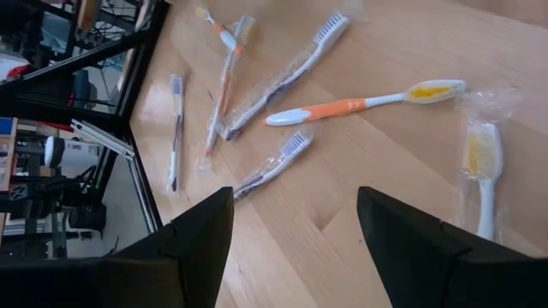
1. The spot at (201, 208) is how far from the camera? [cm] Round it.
Somewhere near 8 cm.
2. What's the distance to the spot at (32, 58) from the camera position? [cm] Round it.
153 cm, roughly.
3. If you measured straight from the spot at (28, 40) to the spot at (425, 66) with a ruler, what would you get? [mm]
Around 2154 mm.
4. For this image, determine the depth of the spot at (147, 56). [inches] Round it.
It's about 23 in away.
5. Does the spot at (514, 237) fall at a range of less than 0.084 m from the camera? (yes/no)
no
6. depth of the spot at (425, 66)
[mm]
The spot at (425, 66) sits about 186 mm away.
